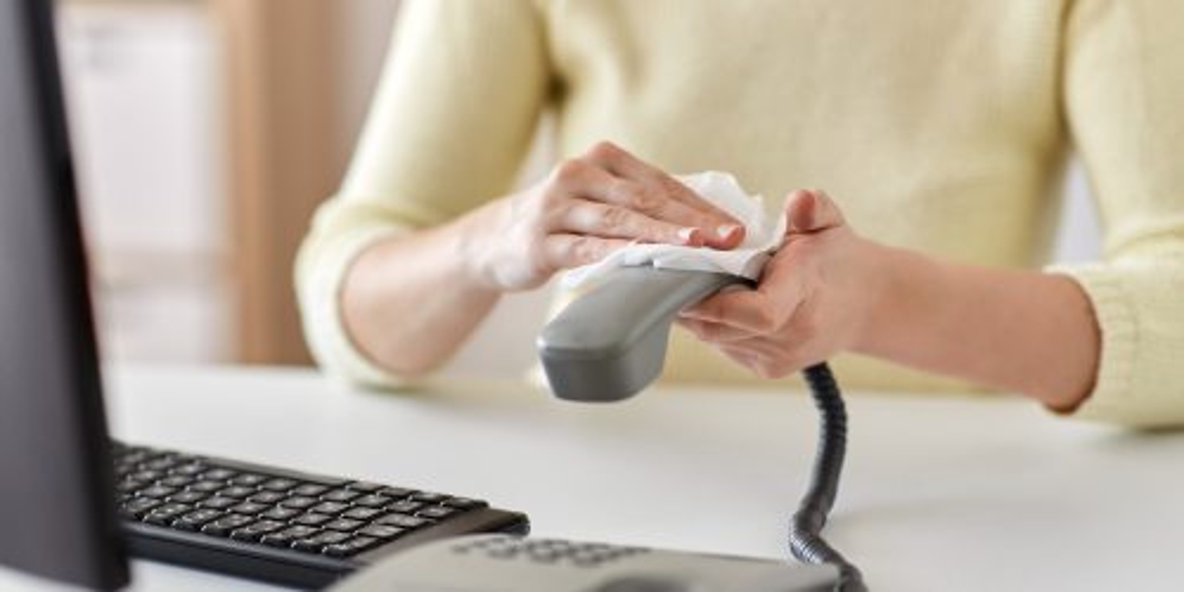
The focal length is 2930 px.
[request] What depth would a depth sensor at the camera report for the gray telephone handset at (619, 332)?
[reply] 1.65 m
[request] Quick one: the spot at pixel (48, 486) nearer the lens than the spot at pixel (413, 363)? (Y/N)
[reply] Y
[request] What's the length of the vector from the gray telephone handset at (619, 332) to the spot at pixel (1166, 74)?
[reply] 0.93 m
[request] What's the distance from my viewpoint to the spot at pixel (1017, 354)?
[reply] 2.27 m
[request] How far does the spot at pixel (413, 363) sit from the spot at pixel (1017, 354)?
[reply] 0.51 m
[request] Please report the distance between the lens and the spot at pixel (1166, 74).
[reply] 2.43 m
